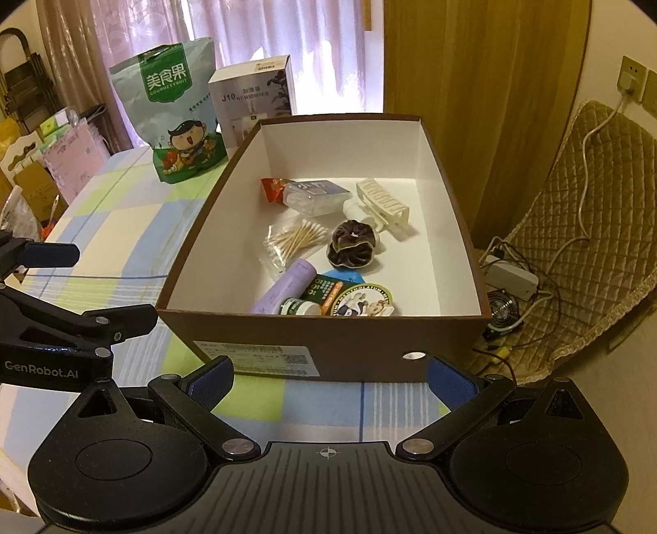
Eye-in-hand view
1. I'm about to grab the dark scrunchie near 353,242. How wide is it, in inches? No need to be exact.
Just about 2 inches.
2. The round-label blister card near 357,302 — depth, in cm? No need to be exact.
The camera is 30 centimeters from the round-label blister card near 357,302.
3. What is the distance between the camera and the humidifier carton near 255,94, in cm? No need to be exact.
It's roughly 42 centimeters from the lens.
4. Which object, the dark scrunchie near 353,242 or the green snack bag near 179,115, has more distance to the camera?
I think the green snack bag.
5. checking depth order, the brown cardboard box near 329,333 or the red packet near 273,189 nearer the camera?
That's the brown cardboard box.
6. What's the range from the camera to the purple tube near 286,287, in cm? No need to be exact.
Roughly 32 centimeters from the viewpoint.
